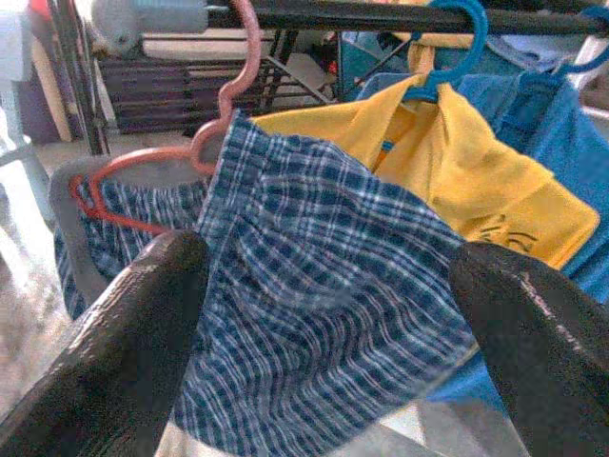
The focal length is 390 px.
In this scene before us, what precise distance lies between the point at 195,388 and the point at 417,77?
32.9cm

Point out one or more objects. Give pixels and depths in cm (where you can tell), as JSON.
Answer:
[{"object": "blue hanger", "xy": [479, 40]}, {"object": "blue plaid garment", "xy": [313, 315], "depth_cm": 27.6}]

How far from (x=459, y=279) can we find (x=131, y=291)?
0.249 ft

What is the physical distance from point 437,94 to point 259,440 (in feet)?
1.123

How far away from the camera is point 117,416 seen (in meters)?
0.060

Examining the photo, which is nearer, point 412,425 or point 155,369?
point 155,369

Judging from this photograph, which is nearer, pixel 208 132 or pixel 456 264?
pixel 456 264

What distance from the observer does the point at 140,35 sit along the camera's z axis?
191 millimetres

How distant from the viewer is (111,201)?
0.937ft

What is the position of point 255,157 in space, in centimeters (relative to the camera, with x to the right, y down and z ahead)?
(-2.9, -4.0, 21.8)

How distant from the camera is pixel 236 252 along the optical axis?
0.253m

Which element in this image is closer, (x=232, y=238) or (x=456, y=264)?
(x=456, y=264)

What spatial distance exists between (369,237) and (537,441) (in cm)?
16.7

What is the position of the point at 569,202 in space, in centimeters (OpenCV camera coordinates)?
(24.0, -2.3, 34.3)

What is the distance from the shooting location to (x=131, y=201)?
28.2cm

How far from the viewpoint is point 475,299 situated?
0.089 metres

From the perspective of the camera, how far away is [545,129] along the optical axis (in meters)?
0.419

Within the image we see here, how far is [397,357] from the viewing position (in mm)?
259
